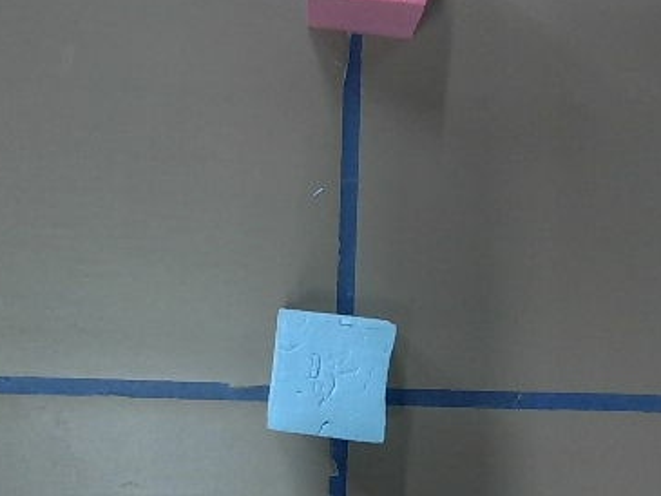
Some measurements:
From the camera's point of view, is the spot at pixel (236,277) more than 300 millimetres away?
Yes
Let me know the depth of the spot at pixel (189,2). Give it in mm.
Looks like 476 millimetres.
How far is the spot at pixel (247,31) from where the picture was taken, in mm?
I'd estimate 477 millimetres.
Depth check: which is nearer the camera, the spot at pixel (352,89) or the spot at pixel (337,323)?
The spot at pixel (337,323) is the nearer one.
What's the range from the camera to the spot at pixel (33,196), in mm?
It's 468 millimetres away.
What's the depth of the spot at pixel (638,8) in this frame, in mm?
It's roughly 487 millimetres from the lens.
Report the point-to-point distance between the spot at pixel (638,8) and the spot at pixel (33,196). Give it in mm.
Just about 354 millimetres.
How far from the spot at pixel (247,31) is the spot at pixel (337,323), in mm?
Close to 176 millimetres.
